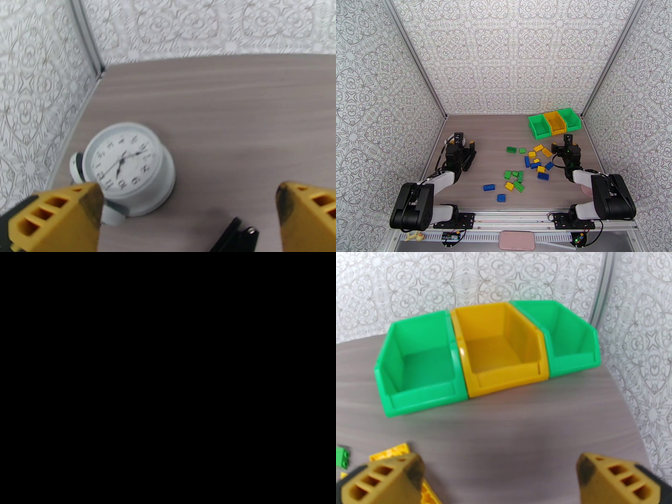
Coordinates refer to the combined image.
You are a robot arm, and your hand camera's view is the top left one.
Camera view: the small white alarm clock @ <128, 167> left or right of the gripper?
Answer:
It's left for the small white alarm clock @ <128, 167>.
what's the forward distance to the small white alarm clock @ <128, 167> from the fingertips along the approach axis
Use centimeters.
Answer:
Approximately 9.5 cm.
